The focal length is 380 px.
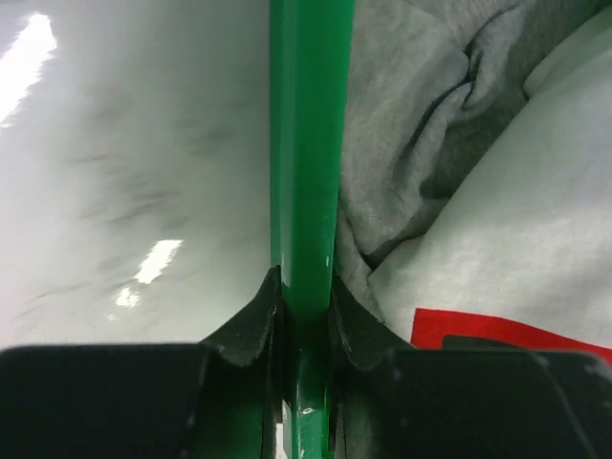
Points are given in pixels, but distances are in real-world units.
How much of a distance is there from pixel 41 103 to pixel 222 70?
0.178 feet

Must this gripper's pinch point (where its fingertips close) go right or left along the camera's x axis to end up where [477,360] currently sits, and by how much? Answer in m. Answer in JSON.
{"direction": "right", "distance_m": 0.017}

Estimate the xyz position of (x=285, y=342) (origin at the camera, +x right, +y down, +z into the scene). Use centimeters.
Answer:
(-0.7, 2.9, 9.8)

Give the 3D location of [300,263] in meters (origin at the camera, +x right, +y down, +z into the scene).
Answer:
(-0.003, 0.008, 0.094)

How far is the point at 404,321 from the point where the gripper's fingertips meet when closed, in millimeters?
57

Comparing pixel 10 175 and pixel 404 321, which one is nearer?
pixel 10 175

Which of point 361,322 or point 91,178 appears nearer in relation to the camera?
point 361,322

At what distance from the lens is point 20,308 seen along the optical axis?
0.132m

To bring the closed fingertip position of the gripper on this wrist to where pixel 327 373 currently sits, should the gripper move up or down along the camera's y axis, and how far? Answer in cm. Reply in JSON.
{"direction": "down", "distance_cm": 2.2}

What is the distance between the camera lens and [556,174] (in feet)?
0.455

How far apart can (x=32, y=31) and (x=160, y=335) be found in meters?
0.119

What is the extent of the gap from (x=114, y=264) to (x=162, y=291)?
23 mm

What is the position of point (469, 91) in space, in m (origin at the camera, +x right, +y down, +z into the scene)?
(0.067, -0.059, 0.156)

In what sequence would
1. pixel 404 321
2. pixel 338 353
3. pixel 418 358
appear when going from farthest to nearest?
pixel 404 321, pixel 338 353, pixel 418 358

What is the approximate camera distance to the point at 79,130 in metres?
0.115

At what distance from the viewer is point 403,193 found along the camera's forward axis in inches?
6.52

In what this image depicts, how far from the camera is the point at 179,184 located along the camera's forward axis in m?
0.137

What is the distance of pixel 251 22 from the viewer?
0.122m

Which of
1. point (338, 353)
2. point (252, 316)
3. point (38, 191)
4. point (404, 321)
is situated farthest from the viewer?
point (404, 321)

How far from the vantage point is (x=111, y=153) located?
4.80 inches

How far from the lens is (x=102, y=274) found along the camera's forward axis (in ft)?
0.459

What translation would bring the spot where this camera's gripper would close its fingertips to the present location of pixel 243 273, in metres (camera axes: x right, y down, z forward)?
(-0.029, 0.000, 0.019)

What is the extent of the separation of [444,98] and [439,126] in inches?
0.47

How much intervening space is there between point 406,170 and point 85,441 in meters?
0.153

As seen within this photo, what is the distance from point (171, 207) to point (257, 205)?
0.111ft

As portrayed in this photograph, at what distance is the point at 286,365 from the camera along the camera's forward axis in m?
0.099
